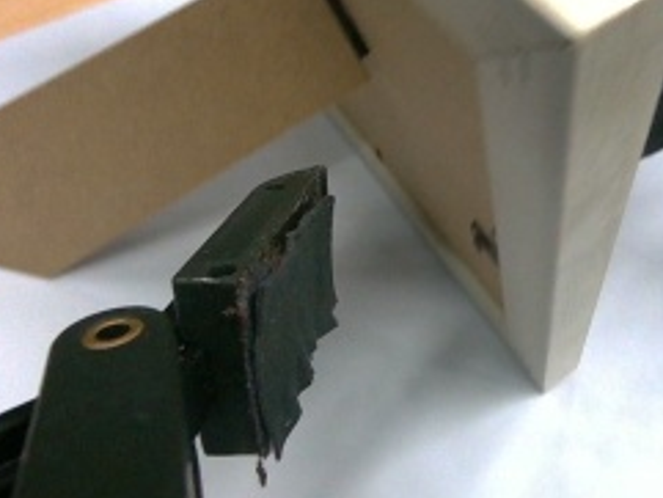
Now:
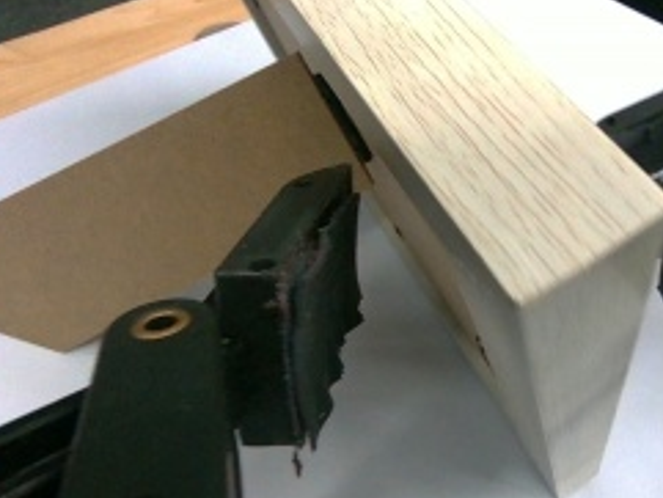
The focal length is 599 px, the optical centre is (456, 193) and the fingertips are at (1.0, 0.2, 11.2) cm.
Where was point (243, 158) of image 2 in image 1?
[240, 56]
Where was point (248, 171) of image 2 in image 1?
[245, 71]
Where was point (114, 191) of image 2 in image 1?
[103, 100]
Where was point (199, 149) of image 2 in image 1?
[196, 49]
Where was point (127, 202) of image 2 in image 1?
[117, 111]
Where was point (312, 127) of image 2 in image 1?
[310, 22]
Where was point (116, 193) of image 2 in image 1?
[105, 103]
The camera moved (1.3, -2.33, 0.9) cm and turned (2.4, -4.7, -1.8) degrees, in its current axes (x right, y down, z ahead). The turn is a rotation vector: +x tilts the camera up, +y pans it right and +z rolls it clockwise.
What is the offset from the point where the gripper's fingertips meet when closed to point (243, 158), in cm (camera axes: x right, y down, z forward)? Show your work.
Same point in image 1: (240, 56)
Lens distortion: small
Without the rotation = (240, 56) rotated by (-2.4, 4.7, 1.8) degrees = (299, 80)
Parallax in y = 80 − 158 = -78 px
Pixels from centre = 80 − 193 = -113 px
Depth = (focal length × move down − pixels from centre × move ahead) / parallax = (599 × (-2.33) − (-113) × 0.9) / (-78) = (-1395.67 − (-101.7)) / (-78) = -1293.97 / (-78) = 16.6 cm
Right of the camera = (x − centre x) × depth / focal length = (243 − 456) × 16.6 / 599 = -5.9 cm
Down from the camera = (y − centre y) × depth / focal length = (158 − 193) × 16.6 / 599 = -1.0 cm
Offset = (right, down, depth) − fingertips = (-5.9, -1.0, 16.6) − (1.0, 0.2, 11.2) = (-6.9, -1.2, 5.4) cm
Between the fingers? no
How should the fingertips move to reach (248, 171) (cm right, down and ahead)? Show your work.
Same point in image 1: (245, 71)
Lens distortion: small
Without the rotation = (245, 71) rotated by (-2.4, 4.7, 1.8) degrees = (304, 94)
Parallax in y = 94 − 171 = -77 px
Pixels from centre = 94 − 193 = -99 px
Depth = (focal length × move down − pixels from centre × move ahead) / parallax = (599 × (-2.33) − (-99) × 0.9) / (-77) = (-1395.67 − (-89.1)) / (-77) = -1306.57 / (-77) = 17.0 cm
Right of the camera = (x − centre x) × depth / focal length = (248 − 456) × 17.0 / 599 = -5.9 cm
Down from the camera = (y − centre y) × depth / focal length = (171 − 193) × 17.0 / 599 = -0.6 cm
Offset = (right, down, depth) − fingertips = (-5.9, -0.6, 17.0) − (1.0, 0.2, 11.2) = (-6.9, -0.8, 5.8) cm
Between the fingers? no
